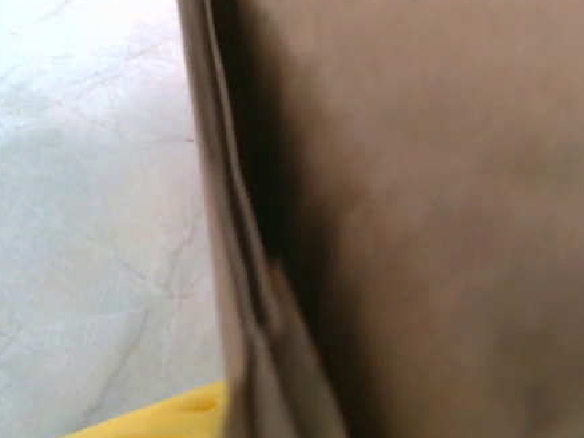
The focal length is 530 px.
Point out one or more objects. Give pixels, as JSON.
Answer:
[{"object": "broad panel", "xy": [517, 219]}]

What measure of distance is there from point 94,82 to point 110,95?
1.1 cm

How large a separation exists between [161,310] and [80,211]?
5.3 centimetres

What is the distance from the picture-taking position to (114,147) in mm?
221

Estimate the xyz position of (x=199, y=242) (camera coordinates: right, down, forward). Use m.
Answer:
(-0.034, 0.009, 0.201)

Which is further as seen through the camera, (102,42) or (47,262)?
(102,42)

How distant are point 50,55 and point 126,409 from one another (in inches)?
6.43

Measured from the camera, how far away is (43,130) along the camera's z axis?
0.225 m

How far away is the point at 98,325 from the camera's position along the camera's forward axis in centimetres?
18.6

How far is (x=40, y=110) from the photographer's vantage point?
230mm

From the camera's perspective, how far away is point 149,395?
17.5 centimetres

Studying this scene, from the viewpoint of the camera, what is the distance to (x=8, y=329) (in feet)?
0.609

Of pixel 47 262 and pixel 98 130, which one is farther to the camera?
pixel 98 130

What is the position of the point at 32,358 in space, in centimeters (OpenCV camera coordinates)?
(-8.5, 4.6, 18.1)

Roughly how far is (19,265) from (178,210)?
0.192 ft

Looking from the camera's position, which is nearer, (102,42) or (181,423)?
(181,423)

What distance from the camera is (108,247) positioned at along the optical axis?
200 millimetres

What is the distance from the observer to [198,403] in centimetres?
8.3
